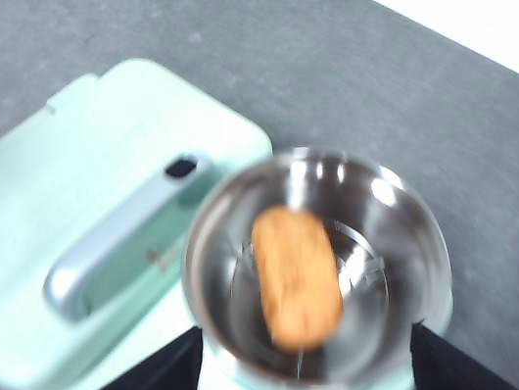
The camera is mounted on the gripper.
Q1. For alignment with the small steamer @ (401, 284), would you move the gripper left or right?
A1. Right

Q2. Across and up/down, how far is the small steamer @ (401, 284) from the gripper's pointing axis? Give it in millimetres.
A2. 64 mm right, then 69 mm down

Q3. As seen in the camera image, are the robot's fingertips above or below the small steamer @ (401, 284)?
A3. Below

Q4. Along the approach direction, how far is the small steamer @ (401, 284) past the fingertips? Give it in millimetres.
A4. 163 mm

